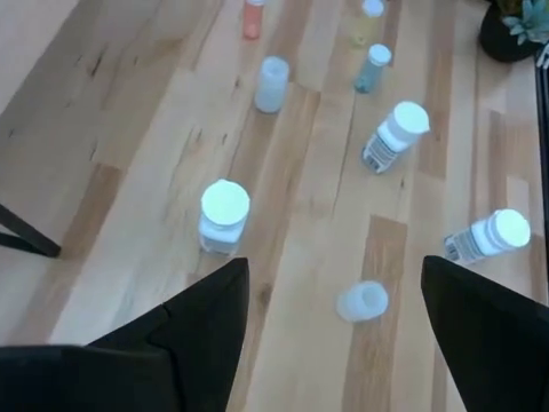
Were this image turned on its side clockwise, would the cap located at 225,199 be shown below or above the labelled bottle located at 379,55? Return JSON. -> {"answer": "above"}
Going sideways from the left border of the picture to the labelled bottle located at 379,55, would the path cross the cap located at 225,199's horizontal position? Return JSON. -> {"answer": "yes"}
After applying np.flipud to the image, which would appear lower, the labelled bottle located at 379,55 or the white bottle located at 406,124? Return JSON. -> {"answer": "the labelled bottle"}
Were the white bottle located at 406,124 dragged directly away from the gripper, would it drift right or left in this view? Return JSON. -> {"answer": "right"}
